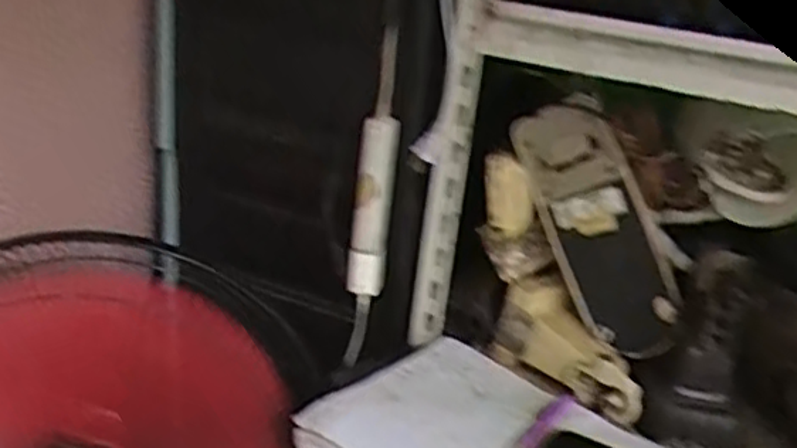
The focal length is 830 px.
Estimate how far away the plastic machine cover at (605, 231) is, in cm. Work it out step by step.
Opposite edges: (550, 105), (652, 356)
Physical span ≈ 27.6 cm
Span in pixels = √((652 - 550)² + (356 - 105)²) = 271 px
Distance = focal length · physical span / span in pixels = 830 · 27.6 / 271 = 84.5 cm
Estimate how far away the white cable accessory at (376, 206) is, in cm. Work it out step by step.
Opposite edges: (383, 116), (362, 295)
Physical span ≈ 18.0 cm
Span in pixels = √((383 - 362)² + (295 - 116)²) = 180 px
Distance = focal length · physical span / span in pixels = 830 · 18.0 / 180 = 83.0 cm
